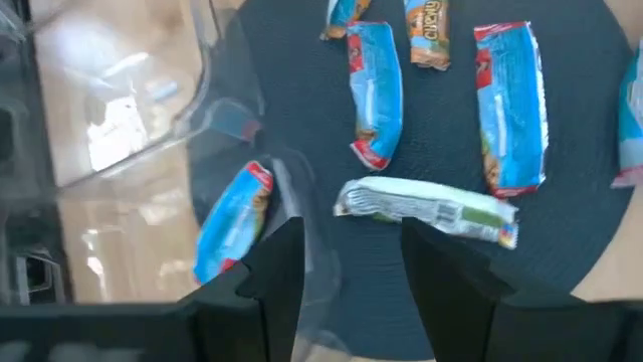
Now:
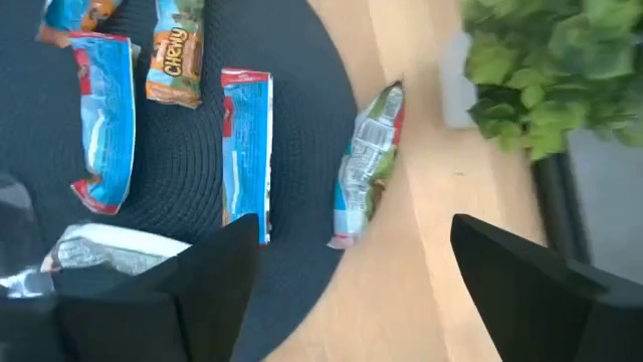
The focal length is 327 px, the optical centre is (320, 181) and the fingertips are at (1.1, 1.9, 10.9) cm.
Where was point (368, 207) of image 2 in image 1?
out of view
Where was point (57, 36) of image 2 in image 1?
[336, 30]
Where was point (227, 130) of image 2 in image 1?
[485, 79]
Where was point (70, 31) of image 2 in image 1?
[345, 23]
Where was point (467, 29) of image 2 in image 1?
out of view
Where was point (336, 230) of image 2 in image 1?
[625, 165]
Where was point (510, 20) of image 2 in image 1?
out of view
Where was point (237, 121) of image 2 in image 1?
[498, 67]
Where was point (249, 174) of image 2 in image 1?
[516, 114]
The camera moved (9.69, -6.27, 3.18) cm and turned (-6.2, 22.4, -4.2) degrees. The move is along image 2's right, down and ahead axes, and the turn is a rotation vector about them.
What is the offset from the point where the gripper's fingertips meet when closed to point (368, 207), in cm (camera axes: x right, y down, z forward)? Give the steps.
Same point in image 1: out of view, so can't triangulate
Depth ≈ 23.9 cm
Right of the camera = (x − centre x) × depth / focal length = (368 − 320) × 23.9 / 327 = 3.5 cm
Down from the camera = (y − centre y) × depth / focal length = (207 − 181) × 23.9 / 327 = 1.9 cm
From the fingertips = (right, down, depth) − fingertips = (3.5, 1.9, 23.9) − (1.1, 1.9, 10.9) = (2.4, 0.0, 13.0) cm
Would closing now pinch that exact spot? no
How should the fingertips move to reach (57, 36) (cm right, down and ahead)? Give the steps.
Same point in image 1: (336, 30)
Lens distortion: small
Without the rotation = (336, 30) rotated by (6.2, -22.4, 4.2) degrees = (215, -29)
Disparity in x = 215 − 57 = 158 px
Pixels from centre = 215 − 320 = -105 px
Depth = (focal length × move right − pixels from centre × move ahead) / disparity = (327 × 9.69 − (-105) × 3.18) / 158 = (3168.63 − (-333.9)) / 158 = 3502.53 / 158 = 22.2 cm
Right of the camera ≈ -18.0 cm
Down from the camera ≈ -9.9 cm
From the fingertips = (right, down, depth) − fingertips = (-18.0, -9.9, 22.2) − (1.1, 1.9, 10.9) = (-19.1, -11.8, 11.3) cm
Would closing now pinch that exact spot? no
